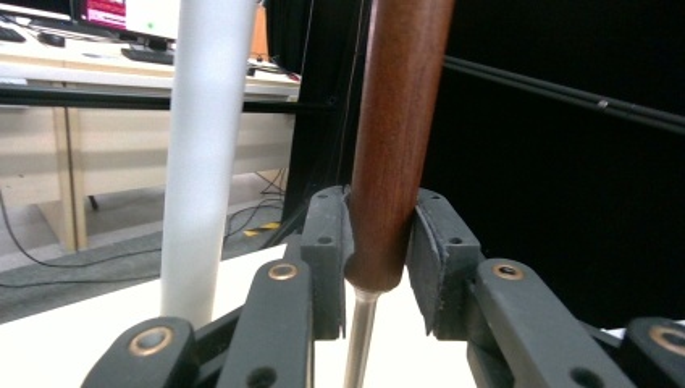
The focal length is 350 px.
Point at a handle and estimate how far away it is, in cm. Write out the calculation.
Pixel: (396, 146)
Endpoints: (357, 135), (425, 148)
Apparent size = √((425 − 357)² + (148 − 135)²) = 69 px
Physical size ≈ 1.8 cm
Distance from the camera = focal length × physical size / apparent size = 350 × 1.8 / 69 = 9.1 cm
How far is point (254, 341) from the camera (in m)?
0.05
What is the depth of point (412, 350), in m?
0.48
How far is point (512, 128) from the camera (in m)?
1.10
